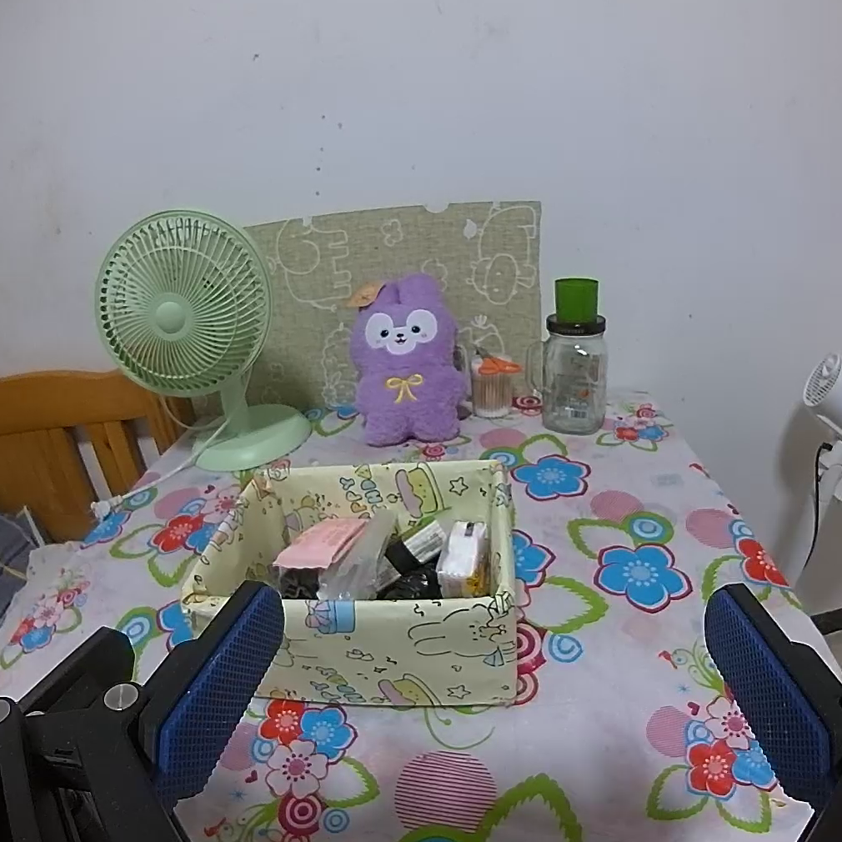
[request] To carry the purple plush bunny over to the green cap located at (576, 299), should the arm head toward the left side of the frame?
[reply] no
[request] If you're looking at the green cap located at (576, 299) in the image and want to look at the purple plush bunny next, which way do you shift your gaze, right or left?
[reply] left
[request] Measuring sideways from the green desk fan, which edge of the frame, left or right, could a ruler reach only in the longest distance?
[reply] right
